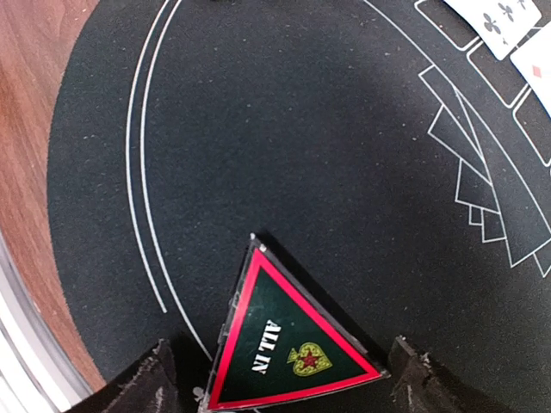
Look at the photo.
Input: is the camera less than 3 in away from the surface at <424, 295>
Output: nope
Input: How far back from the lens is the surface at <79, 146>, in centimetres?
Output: 10.2
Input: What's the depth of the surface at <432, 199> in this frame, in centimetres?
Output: 9.9
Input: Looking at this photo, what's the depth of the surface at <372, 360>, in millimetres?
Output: 85
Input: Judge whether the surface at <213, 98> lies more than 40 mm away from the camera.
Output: yep
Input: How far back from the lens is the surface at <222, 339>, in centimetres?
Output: 8.7
